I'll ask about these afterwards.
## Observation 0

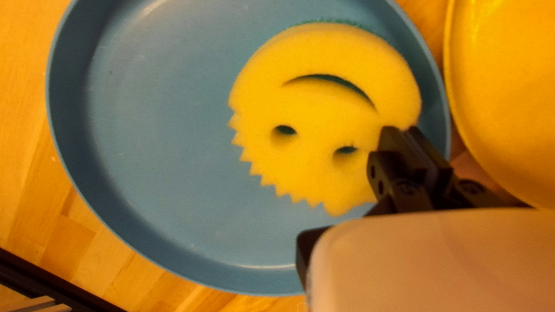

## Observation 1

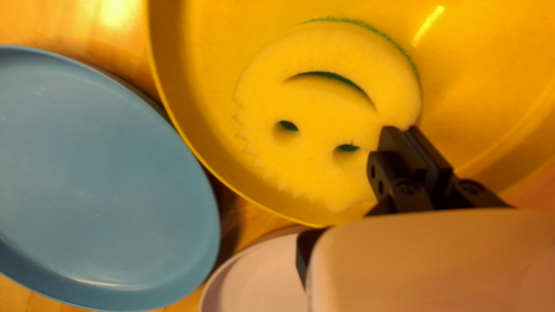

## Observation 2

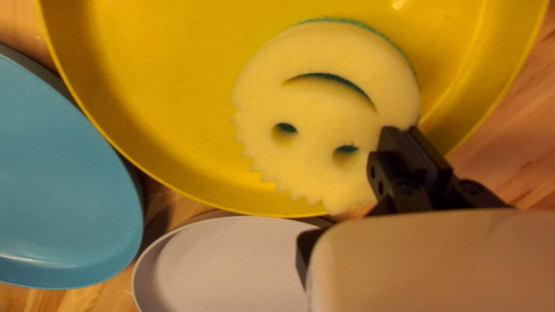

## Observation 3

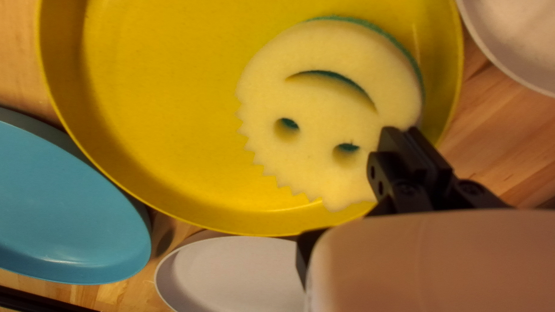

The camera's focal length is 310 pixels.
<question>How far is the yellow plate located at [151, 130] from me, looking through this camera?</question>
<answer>roughly 23.3 centimetres</answer>
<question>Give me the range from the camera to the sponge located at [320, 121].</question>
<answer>roughly 16.0 centimetres</answer>
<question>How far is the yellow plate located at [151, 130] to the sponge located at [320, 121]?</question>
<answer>roughly 13.9 centimetres</answer>
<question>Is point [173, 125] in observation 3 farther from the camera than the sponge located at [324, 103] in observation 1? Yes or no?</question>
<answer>yes</answer>
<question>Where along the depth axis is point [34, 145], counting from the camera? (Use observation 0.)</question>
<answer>roughly 24.0 centimetres</answer>
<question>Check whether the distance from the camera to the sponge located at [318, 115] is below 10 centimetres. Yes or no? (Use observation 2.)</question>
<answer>no</answer>
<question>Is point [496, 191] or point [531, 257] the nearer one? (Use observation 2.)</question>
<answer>point [531, 257]</answer>
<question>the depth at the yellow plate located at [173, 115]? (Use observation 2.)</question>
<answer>roughly 21.0 centimetres</answer>
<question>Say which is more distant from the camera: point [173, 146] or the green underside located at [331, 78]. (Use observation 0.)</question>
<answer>point [173, 146]</answer>
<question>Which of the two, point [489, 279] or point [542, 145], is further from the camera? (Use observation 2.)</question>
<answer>point [542, 145]</answer>
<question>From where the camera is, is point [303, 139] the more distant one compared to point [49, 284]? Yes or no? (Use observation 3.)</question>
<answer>no</answer>
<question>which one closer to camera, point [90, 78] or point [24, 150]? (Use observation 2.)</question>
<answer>point [90, 78]</answer>
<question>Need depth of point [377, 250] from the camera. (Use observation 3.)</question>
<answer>roughly 7.0 centimetres</answer>
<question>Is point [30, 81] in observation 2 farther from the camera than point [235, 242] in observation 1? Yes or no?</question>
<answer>no</answer>
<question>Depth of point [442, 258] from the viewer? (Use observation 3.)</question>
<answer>roughly 6.8 centimetres</answer>
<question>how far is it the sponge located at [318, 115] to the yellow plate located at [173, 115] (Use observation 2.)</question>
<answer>roughly 10.6 centimetres</answer>
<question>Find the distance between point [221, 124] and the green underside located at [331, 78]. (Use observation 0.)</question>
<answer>roughly 8.7 centimetres</answer>
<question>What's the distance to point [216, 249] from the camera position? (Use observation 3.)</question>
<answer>roughly 33.5 centimetres</answer>
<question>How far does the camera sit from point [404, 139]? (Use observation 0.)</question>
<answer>roughly 13.5 centimetres</answer>
